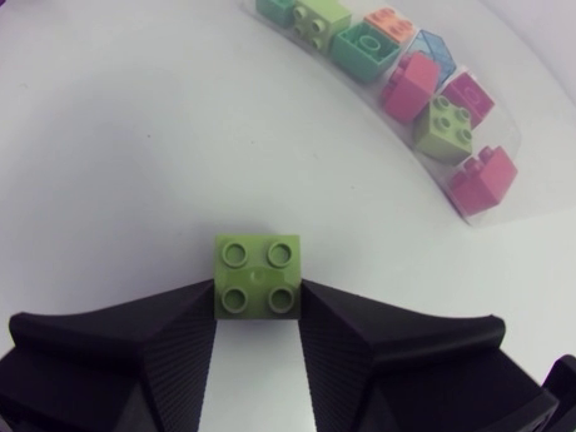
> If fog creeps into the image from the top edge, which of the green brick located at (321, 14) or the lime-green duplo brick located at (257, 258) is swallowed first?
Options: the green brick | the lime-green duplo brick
the green brick
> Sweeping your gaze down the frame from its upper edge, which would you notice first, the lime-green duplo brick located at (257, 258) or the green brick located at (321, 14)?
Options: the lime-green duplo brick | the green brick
the green brick
